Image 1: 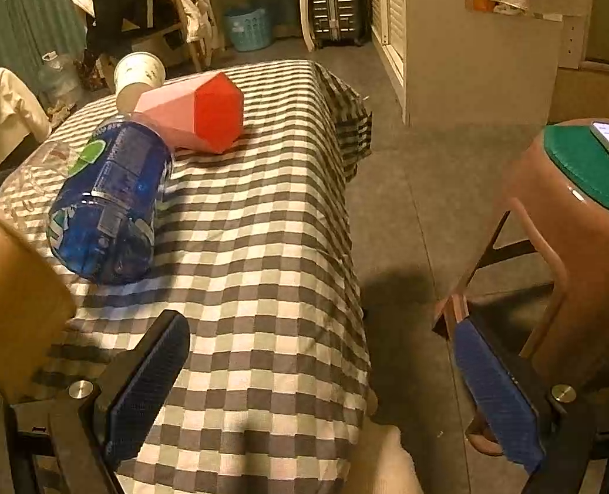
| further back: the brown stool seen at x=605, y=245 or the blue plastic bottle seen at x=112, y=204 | The brown stool. |
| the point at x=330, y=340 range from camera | 17.3 centimetres. |
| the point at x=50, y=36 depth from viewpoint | 229.5 centimetres. |
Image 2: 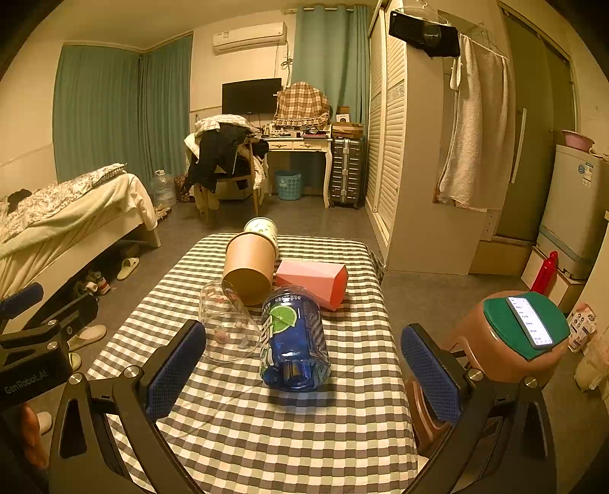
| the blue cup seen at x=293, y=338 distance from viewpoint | 20.6 centimetres. |
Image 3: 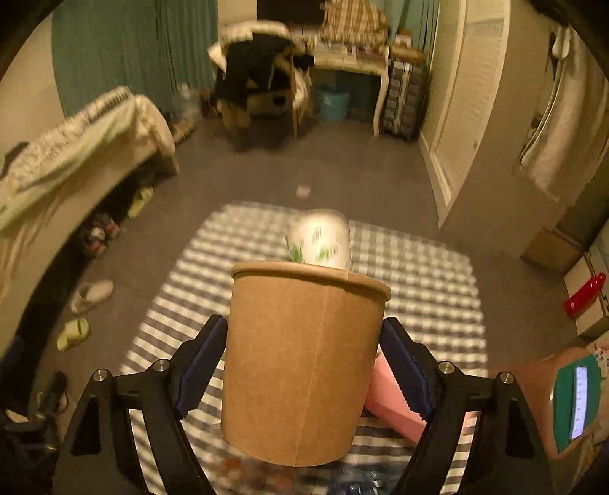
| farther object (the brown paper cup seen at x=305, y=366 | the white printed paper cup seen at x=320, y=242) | The white printed paper cup. |
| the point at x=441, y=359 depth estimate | 19.6 centimetres. |
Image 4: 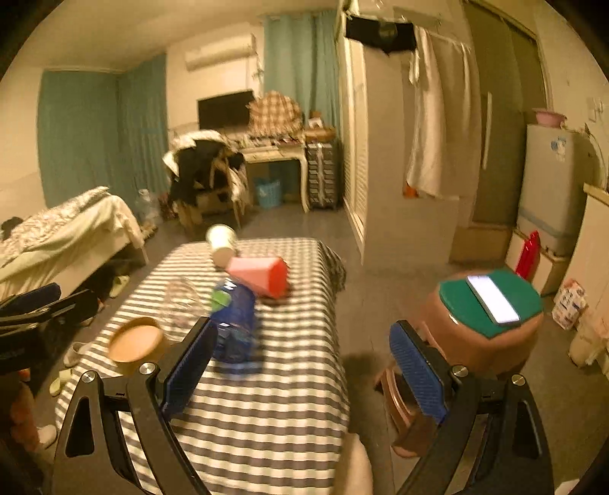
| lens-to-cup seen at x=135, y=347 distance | 17.8 centimetres. |
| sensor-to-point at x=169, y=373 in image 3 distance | 6.4 centimetres. |
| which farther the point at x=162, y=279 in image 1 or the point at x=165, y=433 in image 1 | The point at x=162, y=279 in image 1. |
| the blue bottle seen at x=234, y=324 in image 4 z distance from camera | 24.4 centimetres. |
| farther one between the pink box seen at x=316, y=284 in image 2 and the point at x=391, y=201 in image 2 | The point at x=391, y=201 in image 2. |
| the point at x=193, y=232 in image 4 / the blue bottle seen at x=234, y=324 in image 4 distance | 208.5 centimetres. |
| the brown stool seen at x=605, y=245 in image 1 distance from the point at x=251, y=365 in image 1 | 30.9 centimetres. |
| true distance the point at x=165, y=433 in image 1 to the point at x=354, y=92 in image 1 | 49.9 centimetres. |
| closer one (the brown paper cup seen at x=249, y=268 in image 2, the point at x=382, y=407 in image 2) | The point at x=382, y=407 in image 2. |
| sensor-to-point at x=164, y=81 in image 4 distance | 210.2 centimetres. |
